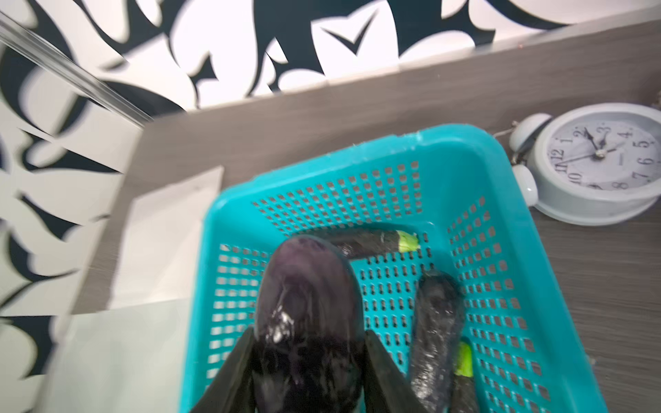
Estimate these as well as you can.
(1) Tell me how far into the scene the eggplant at <307, 286> sits, measured from the camera.
Solution: 2.9 inches
(2) Tell me how far into the scene the point at <123, 113> sits, measured from the camera.
Solution: 23.1 inches
(3) Tell me how far into the scene the point at <228, 219> sits, measured from the camera.
Solution: 9.8 inches
(4) Tell me how far into the scene the point at <292, 392> sits, measured from the camera.
Solution: 2.7 inches
(5) Tell me how far into the scene the point at <363, 115> sits, measured from the camera.
Solution: 13.4 inches
(6) Tell me how far into the scene the point at <292, 62> sits, measured from the camera.
Solution: 15.9 inches
